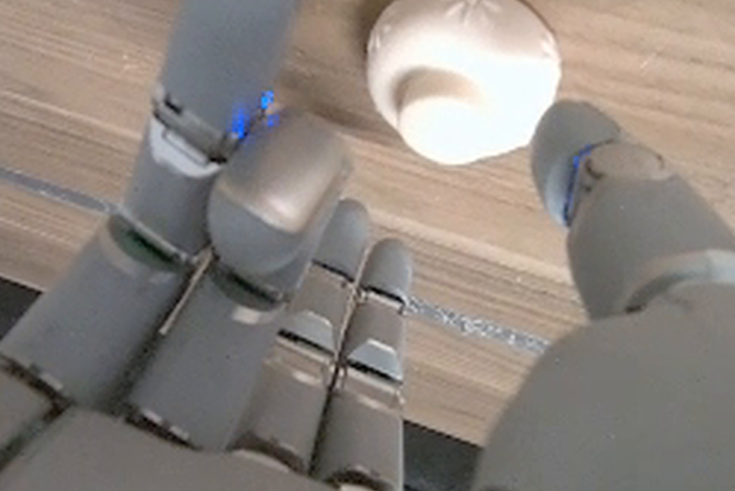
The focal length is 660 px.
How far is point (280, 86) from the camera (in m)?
0.215
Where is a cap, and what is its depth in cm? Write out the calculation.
Location: (463, 69)
Edges: (372, 93), (557, 47)
Size in the image = √((557 − 372)² + (93 − 47)²) = 191 px
Actual size ≈ 4.6 cm
Depth = focal length × actual size / size in the image = 660 × 4.6 / 191 = 15.9 cm
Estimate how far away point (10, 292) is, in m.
0.611
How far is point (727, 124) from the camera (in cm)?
16.8
